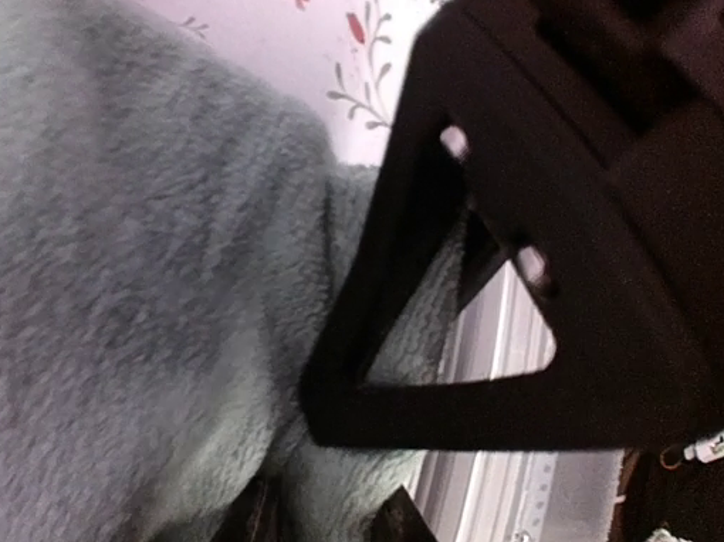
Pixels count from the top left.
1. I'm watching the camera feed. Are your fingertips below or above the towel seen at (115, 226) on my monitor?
below
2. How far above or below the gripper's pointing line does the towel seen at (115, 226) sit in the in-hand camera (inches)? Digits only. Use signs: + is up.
2.3
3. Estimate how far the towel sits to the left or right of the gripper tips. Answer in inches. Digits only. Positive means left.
1.4
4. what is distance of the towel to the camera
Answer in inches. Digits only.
3.0
